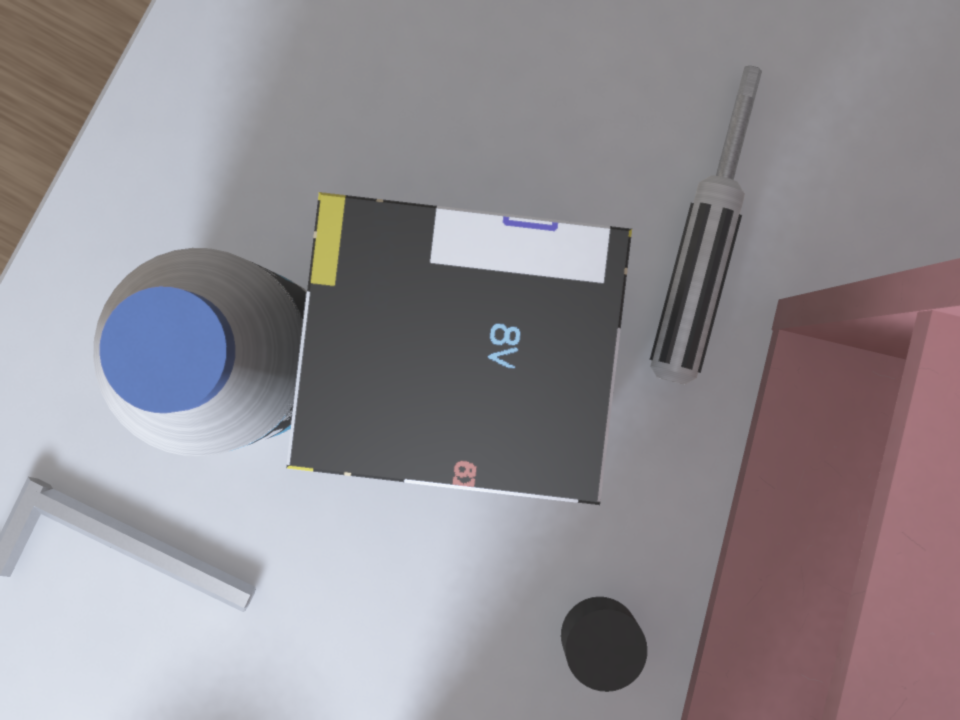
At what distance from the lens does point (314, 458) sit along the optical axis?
0.35m

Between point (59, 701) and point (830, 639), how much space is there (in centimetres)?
25.4

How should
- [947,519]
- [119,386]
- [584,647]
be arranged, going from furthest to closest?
[584,647], [119,386], [947,519]

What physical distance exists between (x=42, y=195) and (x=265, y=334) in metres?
0.83

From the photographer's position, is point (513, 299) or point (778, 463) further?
point (778, 463)

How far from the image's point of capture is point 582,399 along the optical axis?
0.35 meters

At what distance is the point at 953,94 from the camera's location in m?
0.47

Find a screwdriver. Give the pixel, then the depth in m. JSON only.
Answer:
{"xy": [704, 254], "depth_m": 0.455}

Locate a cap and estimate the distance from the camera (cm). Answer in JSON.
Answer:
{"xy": [603, 644], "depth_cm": 44.5}

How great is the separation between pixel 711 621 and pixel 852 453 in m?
0.07

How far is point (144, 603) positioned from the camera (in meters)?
0.47

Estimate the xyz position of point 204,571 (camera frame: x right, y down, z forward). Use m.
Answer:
(-0.090, 0.069, 0.463)

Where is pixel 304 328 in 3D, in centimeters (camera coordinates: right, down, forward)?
(-4.3, -0.8, 35.1)

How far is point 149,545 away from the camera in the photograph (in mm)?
463

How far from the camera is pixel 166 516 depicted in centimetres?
47.1

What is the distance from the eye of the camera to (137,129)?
1.547 ft

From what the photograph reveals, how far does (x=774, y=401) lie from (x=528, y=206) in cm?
10.3

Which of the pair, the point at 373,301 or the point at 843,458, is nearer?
the point at 373,301

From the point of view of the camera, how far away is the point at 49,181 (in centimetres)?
112.7
